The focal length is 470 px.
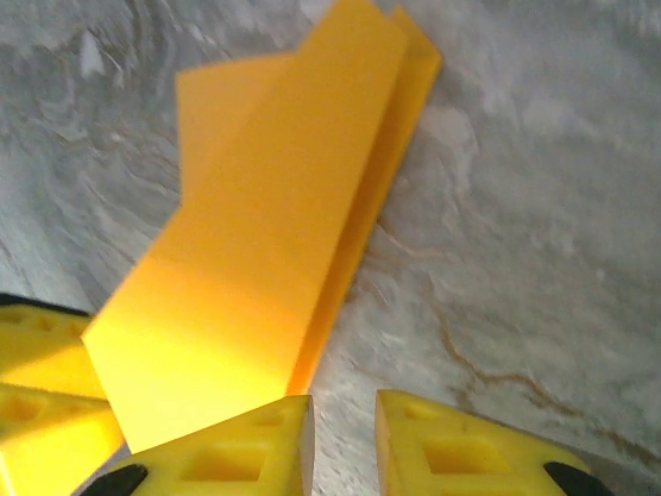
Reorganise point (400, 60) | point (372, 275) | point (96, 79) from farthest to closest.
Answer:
1. point (96, 79)
2. point (372, 275)
3. point (400, 60)

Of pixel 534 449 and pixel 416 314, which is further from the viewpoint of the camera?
pixel 416 314

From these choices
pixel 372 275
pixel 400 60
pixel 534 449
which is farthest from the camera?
pixel 372 275

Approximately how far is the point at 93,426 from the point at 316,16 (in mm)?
137

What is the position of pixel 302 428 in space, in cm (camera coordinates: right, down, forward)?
(-0.5, 2.9, 7.6)

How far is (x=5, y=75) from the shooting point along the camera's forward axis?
0.864 ft

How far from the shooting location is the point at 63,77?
0.211 meters

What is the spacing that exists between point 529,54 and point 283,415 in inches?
2.98

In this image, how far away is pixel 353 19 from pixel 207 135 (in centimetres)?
6.8

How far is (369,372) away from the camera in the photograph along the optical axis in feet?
0.376

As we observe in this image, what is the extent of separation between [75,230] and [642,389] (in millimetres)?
235

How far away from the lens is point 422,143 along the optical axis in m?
0.095

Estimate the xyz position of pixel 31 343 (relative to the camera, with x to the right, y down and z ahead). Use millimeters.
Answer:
(-112, 36, 175)

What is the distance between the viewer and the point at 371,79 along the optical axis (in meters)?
0.089

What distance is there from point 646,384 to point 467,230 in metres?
0.039

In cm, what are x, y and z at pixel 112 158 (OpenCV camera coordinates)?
(-8.9, -3.6, 19.0)

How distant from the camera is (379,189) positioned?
10.1cm

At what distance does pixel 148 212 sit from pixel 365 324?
106 mm

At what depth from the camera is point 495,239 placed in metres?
0.088

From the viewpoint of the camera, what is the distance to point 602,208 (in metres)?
0.075

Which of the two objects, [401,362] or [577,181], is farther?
[401,362]

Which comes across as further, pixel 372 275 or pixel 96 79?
pixel 96 79

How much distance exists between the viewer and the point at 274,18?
117 millimetres
